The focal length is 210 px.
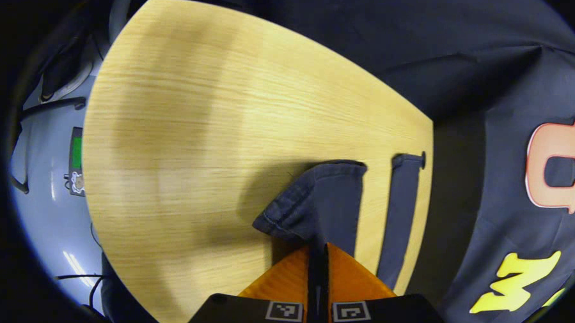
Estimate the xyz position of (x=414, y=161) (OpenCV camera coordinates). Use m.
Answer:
(0.272, 0.000, 0.379)

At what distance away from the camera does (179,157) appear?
4.85 inches

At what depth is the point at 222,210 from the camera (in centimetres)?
14.4

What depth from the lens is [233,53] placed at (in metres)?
0.14

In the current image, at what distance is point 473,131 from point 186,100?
659mm

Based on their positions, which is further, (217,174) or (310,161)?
(310,161)

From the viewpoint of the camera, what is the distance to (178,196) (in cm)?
12.3

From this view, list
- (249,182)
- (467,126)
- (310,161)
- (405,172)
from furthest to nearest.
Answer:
(467,126) > (405,172) > (310,161) > (249,182)

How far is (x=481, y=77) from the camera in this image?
348 millimetres

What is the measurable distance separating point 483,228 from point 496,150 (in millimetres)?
267

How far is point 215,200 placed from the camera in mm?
141

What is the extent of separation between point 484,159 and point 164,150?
66.7 cm

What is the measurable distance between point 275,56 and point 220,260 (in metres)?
0.20

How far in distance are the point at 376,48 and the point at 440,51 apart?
0.682 feet

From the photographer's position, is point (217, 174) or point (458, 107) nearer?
point (217, 174)

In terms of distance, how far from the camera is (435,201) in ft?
1.72

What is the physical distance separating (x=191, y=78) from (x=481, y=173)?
662 mm

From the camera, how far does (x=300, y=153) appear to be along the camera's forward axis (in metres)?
0.19

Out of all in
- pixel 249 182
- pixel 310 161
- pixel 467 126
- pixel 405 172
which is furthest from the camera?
pixel 467 126

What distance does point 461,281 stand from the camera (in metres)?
0.38

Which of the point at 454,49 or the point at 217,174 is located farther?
the point at 454,49

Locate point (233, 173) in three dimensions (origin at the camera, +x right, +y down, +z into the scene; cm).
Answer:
(-4.1, 1.0, 14.9)

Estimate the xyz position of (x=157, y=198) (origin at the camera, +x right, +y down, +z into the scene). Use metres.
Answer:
(-0.087, 0.026, 0.113)
